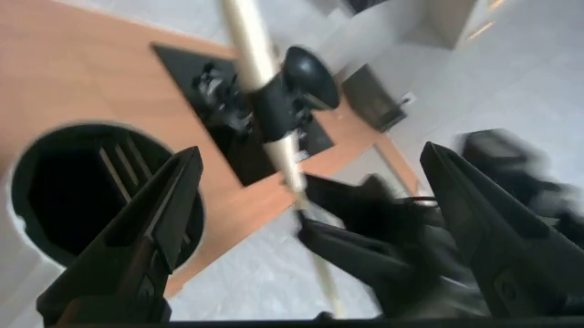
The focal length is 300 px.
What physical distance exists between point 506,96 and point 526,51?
0.229 meters

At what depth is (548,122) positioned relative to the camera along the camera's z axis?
1.515m

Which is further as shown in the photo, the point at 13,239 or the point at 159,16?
the point at 159,16

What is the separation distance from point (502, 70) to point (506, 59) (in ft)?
0.186

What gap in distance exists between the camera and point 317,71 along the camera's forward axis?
102.8 cm

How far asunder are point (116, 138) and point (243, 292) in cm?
129.6

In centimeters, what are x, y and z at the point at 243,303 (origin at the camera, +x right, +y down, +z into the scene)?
(-22.4, 62.7, 137.0)

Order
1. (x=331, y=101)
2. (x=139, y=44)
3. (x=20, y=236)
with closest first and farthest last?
(x=20, y=236), (x=139, y=44), (x=331, y=101)

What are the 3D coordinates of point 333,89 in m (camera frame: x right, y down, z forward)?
(0.150, -0.283, 1.073)

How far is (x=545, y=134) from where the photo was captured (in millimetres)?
1529

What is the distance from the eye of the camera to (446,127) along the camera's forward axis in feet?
5.571

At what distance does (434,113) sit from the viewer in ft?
5.600

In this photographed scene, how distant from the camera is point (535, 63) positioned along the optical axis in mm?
1495

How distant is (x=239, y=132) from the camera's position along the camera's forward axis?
68.3 centimetres

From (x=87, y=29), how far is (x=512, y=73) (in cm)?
184.3

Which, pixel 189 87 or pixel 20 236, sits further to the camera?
pixel 189 87

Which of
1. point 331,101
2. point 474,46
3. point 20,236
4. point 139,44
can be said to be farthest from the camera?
point 474,46

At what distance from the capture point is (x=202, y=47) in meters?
0.765

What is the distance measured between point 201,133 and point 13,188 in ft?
1.404

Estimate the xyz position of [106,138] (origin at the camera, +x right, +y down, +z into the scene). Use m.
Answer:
(-0.155, -0.025, 0.248)

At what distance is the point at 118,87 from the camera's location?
505mm

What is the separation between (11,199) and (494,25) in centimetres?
197.7

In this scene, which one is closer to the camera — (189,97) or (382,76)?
(189,97)
